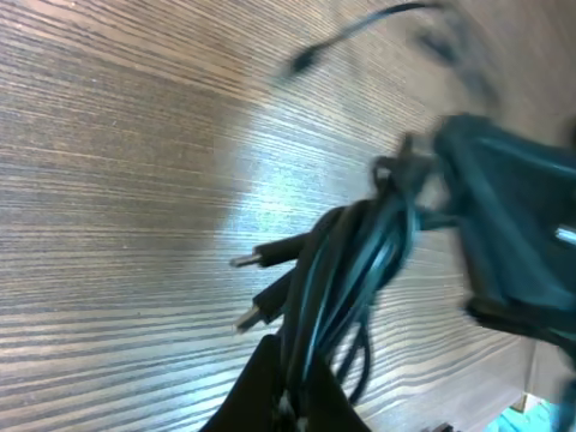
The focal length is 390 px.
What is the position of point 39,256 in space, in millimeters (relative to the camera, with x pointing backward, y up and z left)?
(-176, -18, 113)

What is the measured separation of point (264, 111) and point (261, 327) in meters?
0.147

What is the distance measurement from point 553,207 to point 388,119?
200 mm

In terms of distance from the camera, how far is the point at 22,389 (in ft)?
0.591

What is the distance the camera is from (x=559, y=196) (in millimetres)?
152

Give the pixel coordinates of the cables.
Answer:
(345, 257)

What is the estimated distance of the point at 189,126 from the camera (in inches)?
8.45

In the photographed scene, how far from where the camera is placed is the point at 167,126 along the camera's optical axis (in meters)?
0.206

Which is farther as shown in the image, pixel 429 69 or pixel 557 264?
pixel 429 69

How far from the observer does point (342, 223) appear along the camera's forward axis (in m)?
0.099

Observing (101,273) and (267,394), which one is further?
(101,273)

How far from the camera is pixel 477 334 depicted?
562 millimetres

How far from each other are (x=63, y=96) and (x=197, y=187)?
79mm

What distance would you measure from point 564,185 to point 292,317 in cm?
13.1

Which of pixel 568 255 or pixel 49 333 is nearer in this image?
pixel 568 255

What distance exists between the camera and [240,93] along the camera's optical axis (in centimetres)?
23.3

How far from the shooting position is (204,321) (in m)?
0.242

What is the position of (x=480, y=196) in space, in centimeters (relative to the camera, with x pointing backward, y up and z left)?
(-14.9, 0.8, -7.4)
